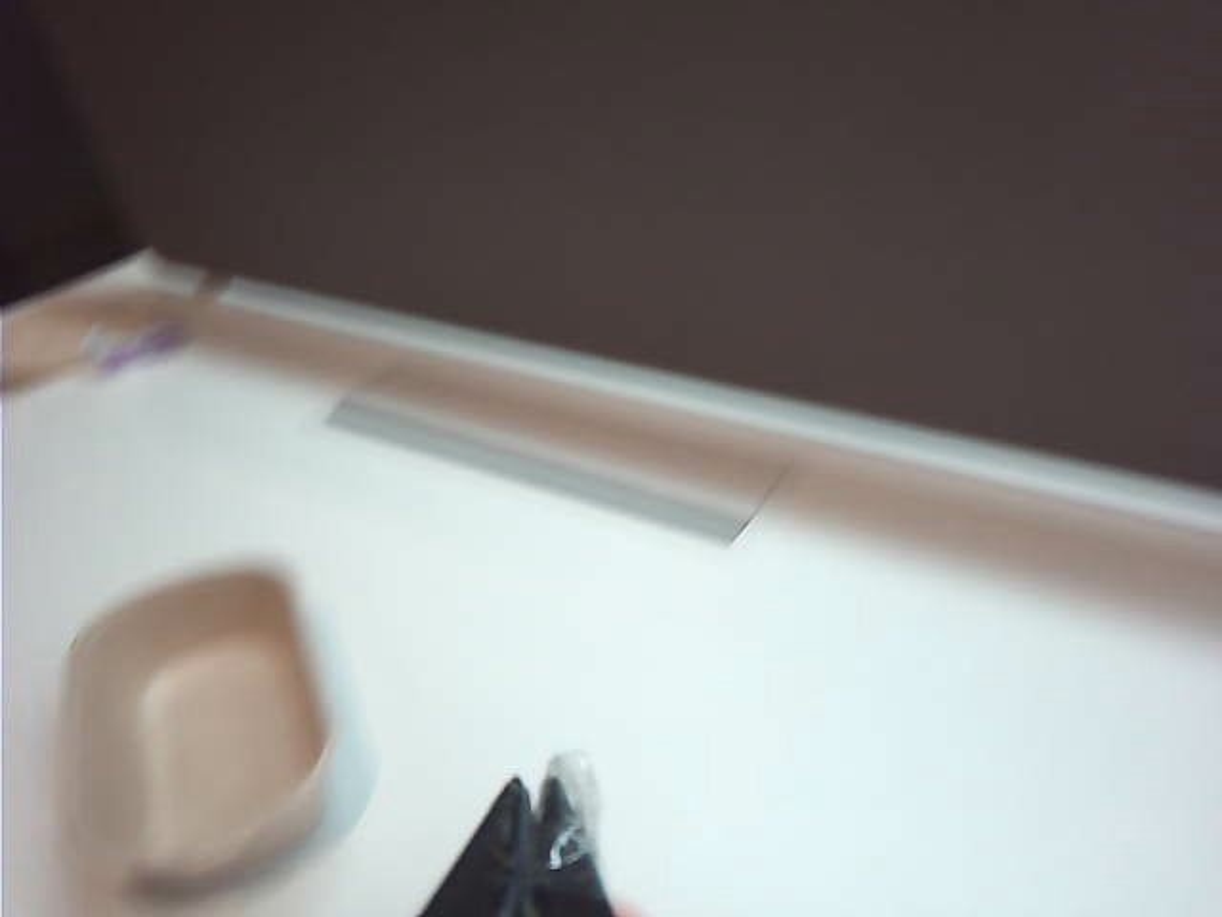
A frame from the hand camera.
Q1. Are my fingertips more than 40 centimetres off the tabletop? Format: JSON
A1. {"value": false}

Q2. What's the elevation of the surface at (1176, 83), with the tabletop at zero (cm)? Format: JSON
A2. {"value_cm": 25.9}

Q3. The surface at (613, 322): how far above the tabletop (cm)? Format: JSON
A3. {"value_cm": 7.7}

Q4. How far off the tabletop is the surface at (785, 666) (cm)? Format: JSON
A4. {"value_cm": 0.0}

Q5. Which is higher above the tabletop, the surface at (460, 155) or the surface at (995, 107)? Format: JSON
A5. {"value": "surface at (995, 107)"}

